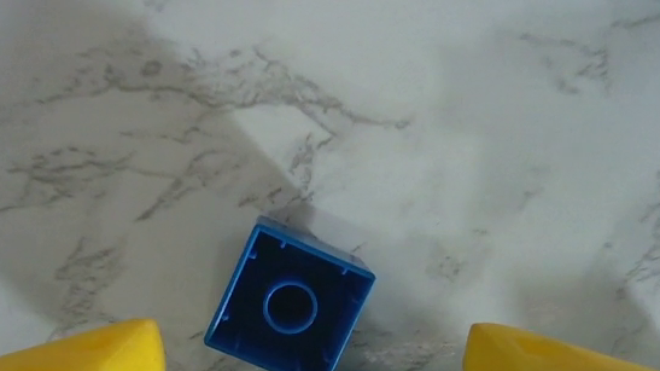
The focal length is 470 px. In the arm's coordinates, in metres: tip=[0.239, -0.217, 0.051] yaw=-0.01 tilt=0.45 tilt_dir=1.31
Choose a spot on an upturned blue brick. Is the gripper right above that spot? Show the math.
Upturned blue brick: at (291, 300)
Going straight down, the gripper lands at: (305, 313)
Gap right in the picture ≈ -0.003 m
Gap up in the picture ≈ 0.001 m
Picture right, in the arm's axes = (cos(yaw), sin(yaw)) = (cos(-0.01), sin(-0.01)) = (1.000, -0.010)
Picture up, in the arm's axes = (-sin(yaw), cos(yaw)) = (0.010, 1.000)
Move = gap right × picture right + gap up × picture up = -0.003 × (1.000, -0.010) + 0.001 × (0.010, 1.000) = (-0.003, 0.001) m
New position = tip + move = (0.239, -0.217) + (-0.003, 0.001) = (0.236, -0.216) m
Length of the move = √((-0.003)² + 0.001²) = 0.003 m
Lined up (within 0.02 m)? 0.003 < 0.02, so yes
